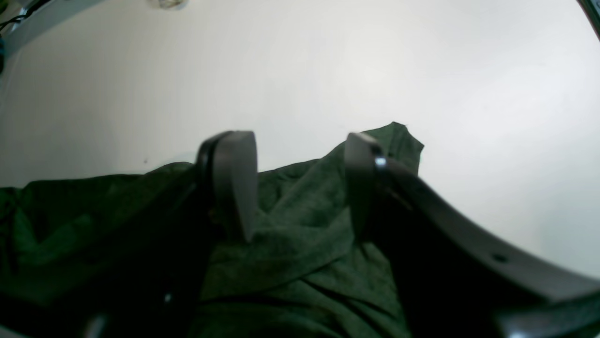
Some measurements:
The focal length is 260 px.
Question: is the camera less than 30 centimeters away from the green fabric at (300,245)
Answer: yes

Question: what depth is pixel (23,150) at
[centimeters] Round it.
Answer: 35

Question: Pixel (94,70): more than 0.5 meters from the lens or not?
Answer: no

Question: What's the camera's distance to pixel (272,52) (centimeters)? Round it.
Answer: 29

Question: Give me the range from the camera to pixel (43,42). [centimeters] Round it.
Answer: 41

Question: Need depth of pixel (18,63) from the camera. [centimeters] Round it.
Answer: 41

